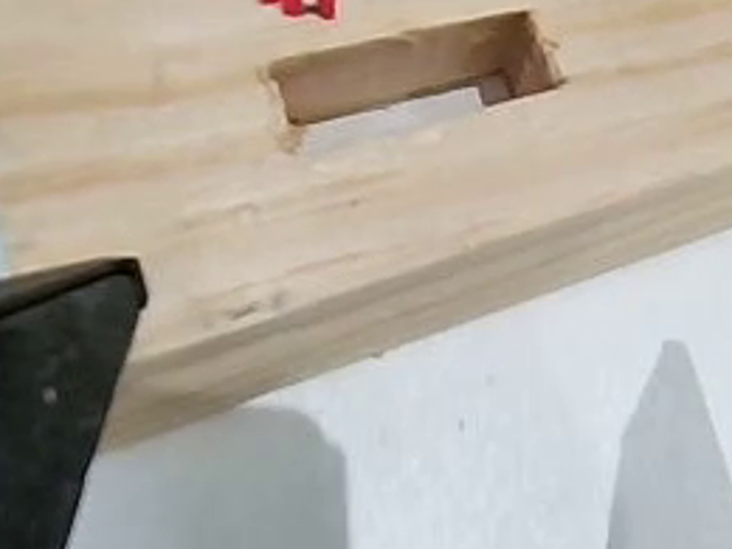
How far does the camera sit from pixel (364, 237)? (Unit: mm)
118 millimetres
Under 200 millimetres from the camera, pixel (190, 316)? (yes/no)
yes
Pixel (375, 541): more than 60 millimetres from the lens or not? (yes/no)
yes
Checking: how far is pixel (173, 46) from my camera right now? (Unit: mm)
126 millimetres
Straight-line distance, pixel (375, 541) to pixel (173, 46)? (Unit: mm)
78 millimetres
